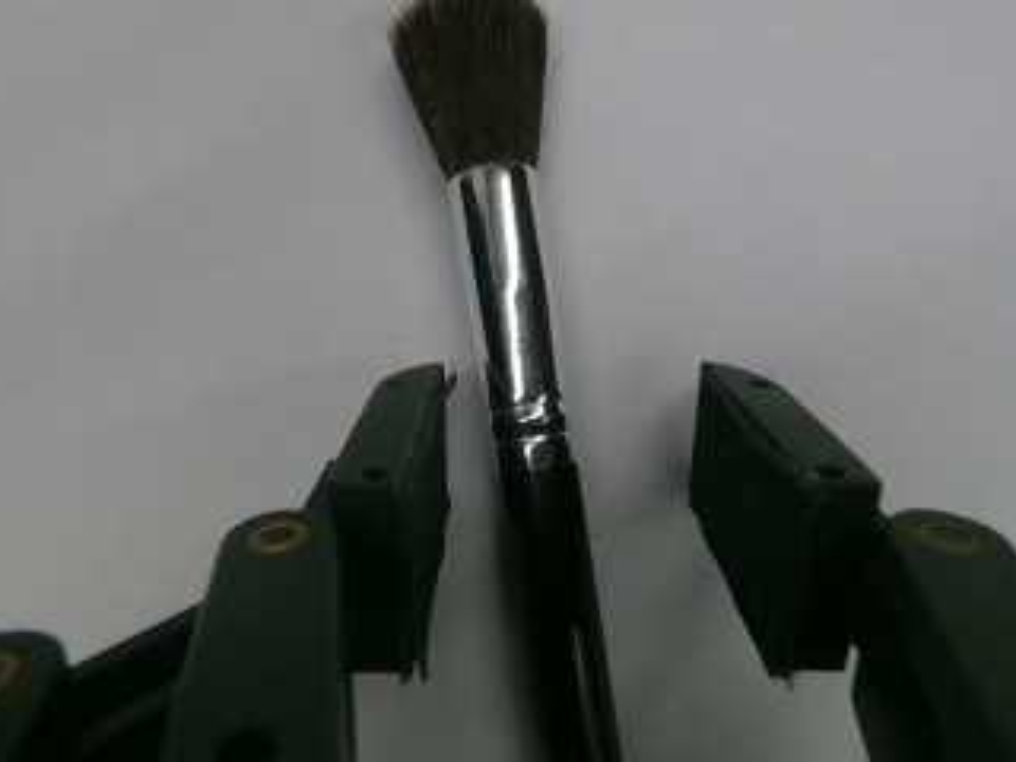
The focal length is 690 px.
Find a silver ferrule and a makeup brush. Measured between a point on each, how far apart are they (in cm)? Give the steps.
Silver ferrule: pixel (493, 192), depth: about 10.5 cm
Makeup brush: pixel (471, 42), depth: about 10.6 cm
Difference in the image plane: about 2.4 cm
Depth difference = 10.6 - 10.5 = 0.1 cm
Distance = sqrt(difference in the image plane^2 + depth difference^2) = sqrt(2.4^2 + 0.1^2) = 2.4 cm
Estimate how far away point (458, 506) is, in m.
0.110
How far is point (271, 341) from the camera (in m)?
0.113
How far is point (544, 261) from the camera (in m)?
0.107
